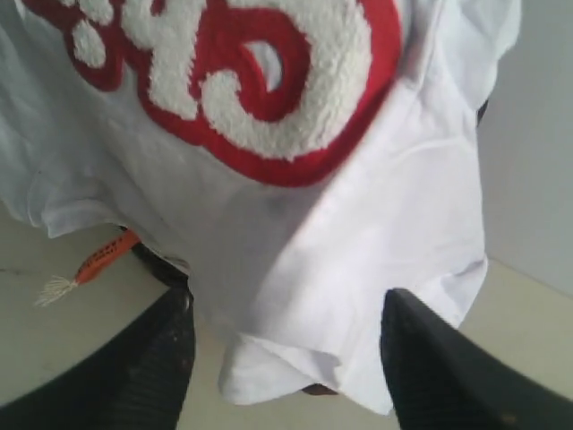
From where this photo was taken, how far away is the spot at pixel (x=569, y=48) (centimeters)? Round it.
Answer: 32 cm
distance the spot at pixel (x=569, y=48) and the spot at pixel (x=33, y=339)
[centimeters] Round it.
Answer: 53 cm
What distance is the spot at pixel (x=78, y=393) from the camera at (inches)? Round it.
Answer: 3 in
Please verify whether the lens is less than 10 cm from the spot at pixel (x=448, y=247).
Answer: no
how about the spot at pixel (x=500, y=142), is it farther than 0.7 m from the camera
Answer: no
